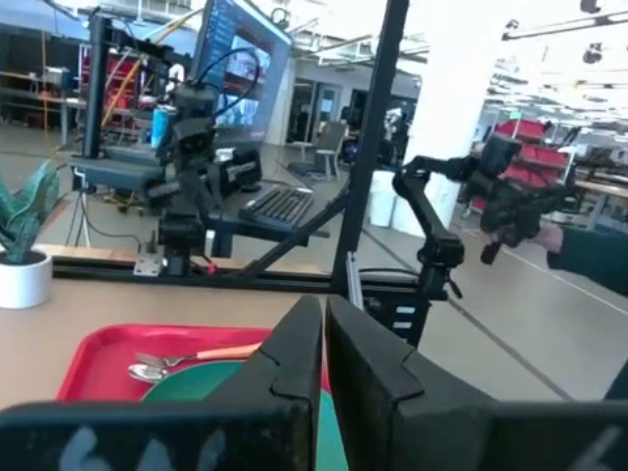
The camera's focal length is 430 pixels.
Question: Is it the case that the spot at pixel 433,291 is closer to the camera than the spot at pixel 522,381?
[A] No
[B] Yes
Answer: B

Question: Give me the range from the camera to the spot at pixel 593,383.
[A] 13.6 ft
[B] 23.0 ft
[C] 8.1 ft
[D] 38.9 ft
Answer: C

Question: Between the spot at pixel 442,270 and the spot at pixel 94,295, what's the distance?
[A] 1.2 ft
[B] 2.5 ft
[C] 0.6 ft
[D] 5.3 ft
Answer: B

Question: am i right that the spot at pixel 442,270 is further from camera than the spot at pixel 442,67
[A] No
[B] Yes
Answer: A

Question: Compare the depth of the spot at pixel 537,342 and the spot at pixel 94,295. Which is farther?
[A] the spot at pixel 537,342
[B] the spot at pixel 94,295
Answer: A

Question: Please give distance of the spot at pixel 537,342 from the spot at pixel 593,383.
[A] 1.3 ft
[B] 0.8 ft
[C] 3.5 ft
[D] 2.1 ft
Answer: A

